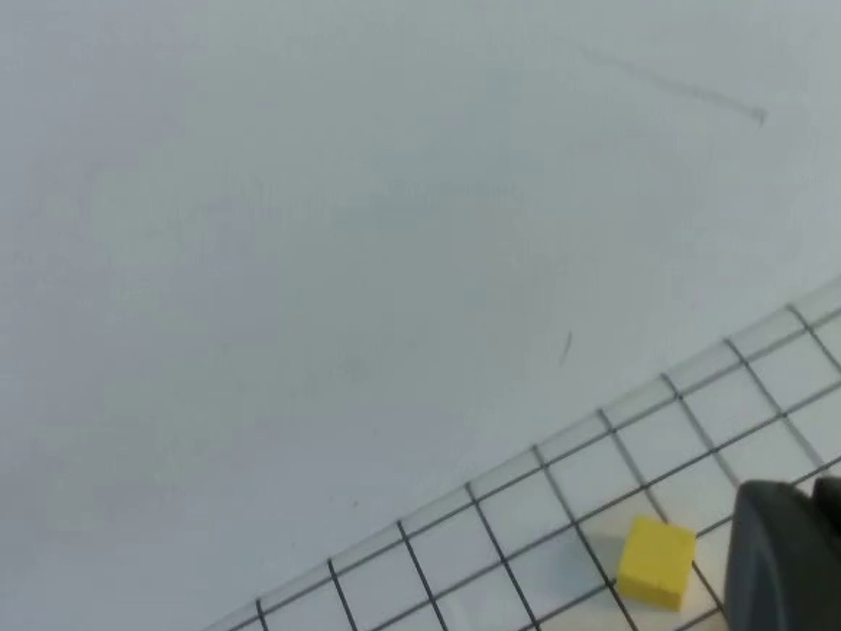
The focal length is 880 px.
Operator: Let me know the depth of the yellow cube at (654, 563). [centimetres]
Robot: About 50.1 centimetres from the camera.
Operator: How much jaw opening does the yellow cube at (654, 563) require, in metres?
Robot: Around 0.038 metres across.
